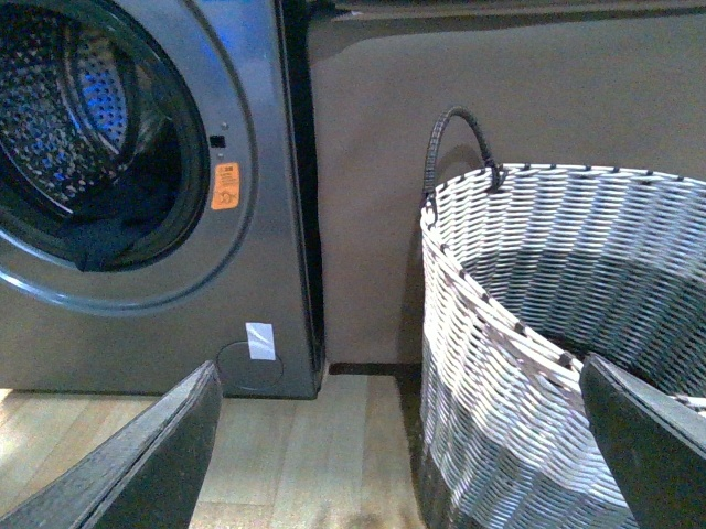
Q1. Do we move right or left to line up with the dark handle? Answer in a sentence.
A1. I'd say right.

Q2. the depth at the dark handle? [m] Roughly is fine. Answer in a sentence.
A2. It's about 0.48 m away.

